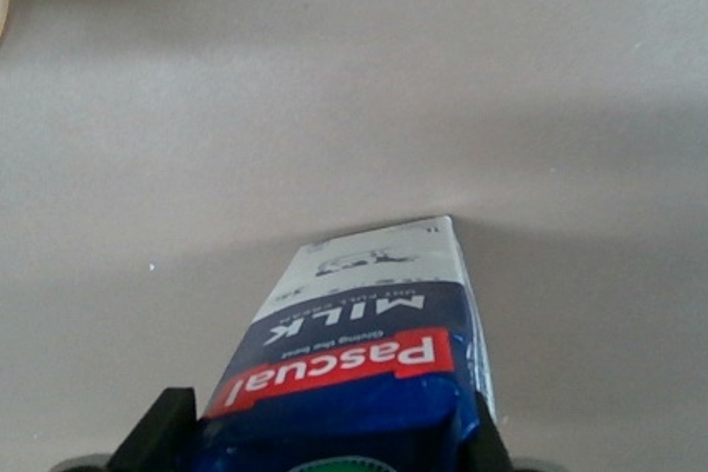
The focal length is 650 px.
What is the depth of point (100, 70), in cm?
31.6
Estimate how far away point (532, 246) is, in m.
0.322
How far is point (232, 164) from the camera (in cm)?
32.1
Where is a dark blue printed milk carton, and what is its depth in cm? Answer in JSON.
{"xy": [317, 471], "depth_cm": 12.4}
